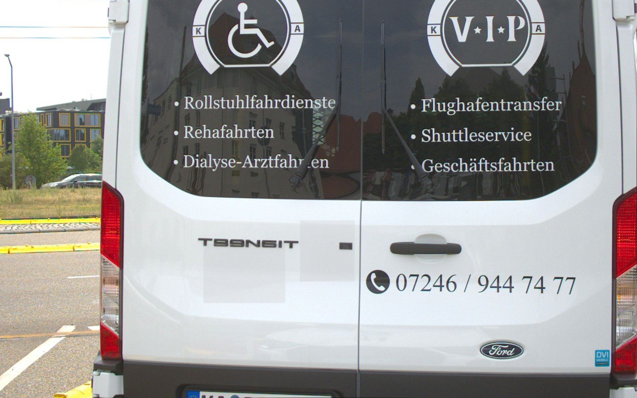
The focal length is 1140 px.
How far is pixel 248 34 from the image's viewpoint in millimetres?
3917

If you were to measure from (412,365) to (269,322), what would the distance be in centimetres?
50

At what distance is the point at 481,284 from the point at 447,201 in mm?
297

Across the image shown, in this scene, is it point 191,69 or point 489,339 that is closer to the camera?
point 489,339

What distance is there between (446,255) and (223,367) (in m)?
0.85

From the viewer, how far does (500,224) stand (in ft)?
12.5

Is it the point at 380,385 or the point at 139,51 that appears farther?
the point at 139,51

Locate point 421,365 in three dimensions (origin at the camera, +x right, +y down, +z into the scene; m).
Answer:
(0.35, 0.57, 3.80)

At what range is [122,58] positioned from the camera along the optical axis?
4.06 m

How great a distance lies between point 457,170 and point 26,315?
840 centimetres

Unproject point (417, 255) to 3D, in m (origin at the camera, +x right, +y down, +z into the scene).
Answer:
(0.34, 0.20, 3.78)

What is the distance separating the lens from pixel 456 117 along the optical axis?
3.81m

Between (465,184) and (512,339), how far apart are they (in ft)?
1.76

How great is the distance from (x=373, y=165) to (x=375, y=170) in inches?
2.6

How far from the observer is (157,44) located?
13.4ft

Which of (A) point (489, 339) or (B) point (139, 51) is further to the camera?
(B) point (139, 51)

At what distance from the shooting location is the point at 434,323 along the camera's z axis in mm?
3759

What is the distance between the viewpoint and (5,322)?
10867 mm

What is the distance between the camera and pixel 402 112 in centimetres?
384

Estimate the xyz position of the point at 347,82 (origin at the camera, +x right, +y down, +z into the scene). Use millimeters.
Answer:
(107, -381, 3861)

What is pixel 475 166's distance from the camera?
3822 millimetres
